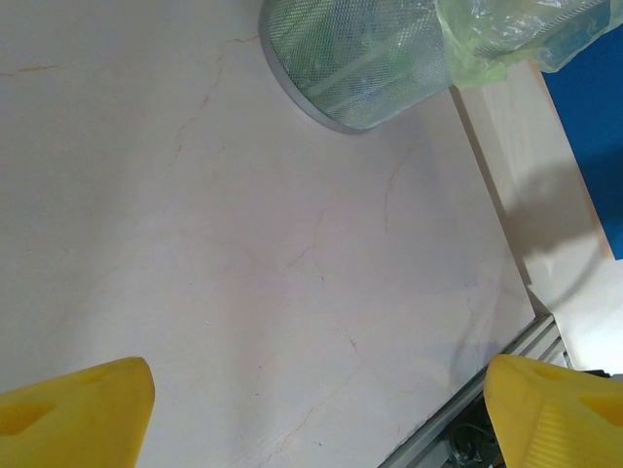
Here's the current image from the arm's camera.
Operator: Pixel (189,17) is how far from the camera? Roughly is fine. Reply in plain English.
Robot: The picture puts pixel (189,17) at a depth of 39 centimeters.
Operator: which one closer to camera, pixel (254,60) or pixel (59,26)? Reply in plain English.
Robot: Depth-wise, of pixel (254,60) and pixel (59,26), the nearer is pixel (59,26).
Operator: What distance separates pixel (411,73) from pixel (59,26)? Roughly is fine. Reply in plain English.
Robot: Between pixel (411,73) and pixel (59,26), the distance is 31 centimeters.
Operator: Less than 140 centimeters between the lens and pixel (531,94)? True or false?
Robot: True
